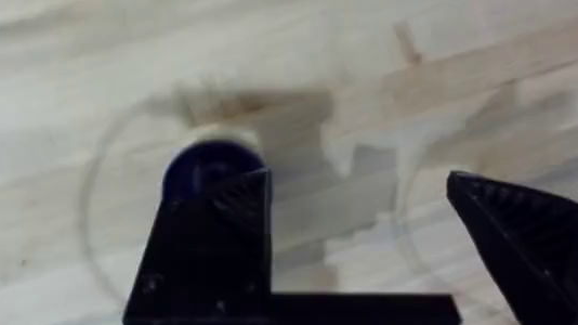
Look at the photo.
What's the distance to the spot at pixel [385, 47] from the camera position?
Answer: 38.8 cm
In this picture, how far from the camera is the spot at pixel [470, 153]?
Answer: 40.9 cm
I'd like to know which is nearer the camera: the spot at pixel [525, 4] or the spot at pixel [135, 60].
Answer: the spot at pixel [135, 60]
